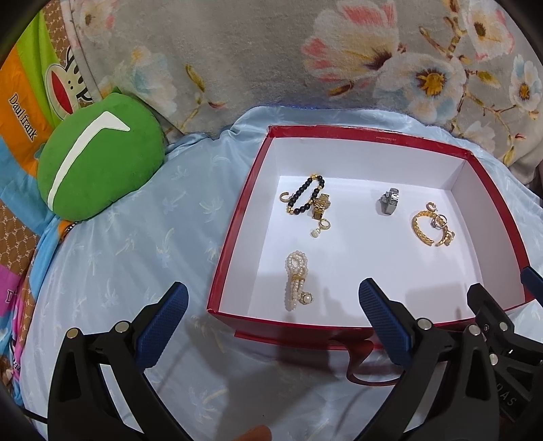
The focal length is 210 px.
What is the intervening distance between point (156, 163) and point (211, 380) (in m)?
0.434

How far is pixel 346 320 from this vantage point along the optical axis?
7.23 inches

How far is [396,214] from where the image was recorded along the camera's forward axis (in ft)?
0.855

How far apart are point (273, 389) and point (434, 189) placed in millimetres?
381

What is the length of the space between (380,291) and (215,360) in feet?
0.558

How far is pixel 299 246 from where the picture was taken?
25.0 centimetres

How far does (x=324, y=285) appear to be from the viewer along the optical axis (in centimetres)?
21.2

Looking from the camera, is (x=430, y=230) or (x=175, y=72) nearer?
(x=430, y=230)

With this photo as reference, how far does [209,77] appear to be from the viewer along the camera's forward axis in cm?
33.2

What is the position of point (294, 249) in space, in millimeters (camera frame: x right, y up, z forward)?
(28, -35, 247)

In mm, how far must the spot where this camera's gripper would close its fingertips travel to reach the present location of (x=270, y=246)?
124

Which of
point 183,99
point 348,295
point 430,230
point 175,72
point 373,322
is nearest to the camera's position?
point 373,322

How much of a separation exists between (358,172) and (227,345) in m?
0.295

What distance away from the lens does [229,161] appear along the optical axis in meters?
0.353

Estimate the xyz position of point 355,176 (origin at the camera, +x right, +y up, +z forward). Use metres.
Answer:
(0.134, 0.069, 0.308)

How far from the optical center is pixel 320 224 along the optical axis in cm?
26.4

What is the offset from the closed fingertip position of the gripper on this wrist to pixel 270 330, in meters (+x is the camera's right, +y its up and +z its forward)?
(-0.001, -0.045, 0.006)

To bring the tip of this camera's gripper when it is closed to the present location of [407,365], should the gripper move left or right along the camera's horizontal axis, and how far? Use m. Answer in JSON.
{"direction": "right", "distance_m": 0.051}

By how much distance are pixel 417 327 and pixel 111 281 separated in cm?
35.1

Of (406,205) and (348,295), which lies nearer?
(348,295)

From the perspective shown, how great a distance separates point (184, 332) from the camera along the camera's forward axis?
189mm

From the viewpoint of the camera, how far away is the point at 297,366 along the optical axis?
159mm

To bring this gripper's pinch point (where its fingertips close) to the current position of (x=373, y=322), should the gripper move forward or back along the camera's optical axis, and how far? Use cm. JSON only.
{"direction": "back", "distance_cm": 4.3}

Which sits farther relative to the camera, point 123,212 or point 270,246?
point 123,212

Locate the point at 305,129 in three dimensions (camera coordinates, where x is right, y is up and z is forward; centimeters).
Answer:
(4.7, 12.5, 26.5)

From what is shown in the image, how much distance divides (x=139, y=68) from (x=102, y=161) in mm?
218

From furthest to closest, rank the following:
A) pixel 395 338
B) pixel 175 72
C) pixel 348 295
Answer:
1. pixel 175 72
2. pixel 348 295
3. pixel 395 338
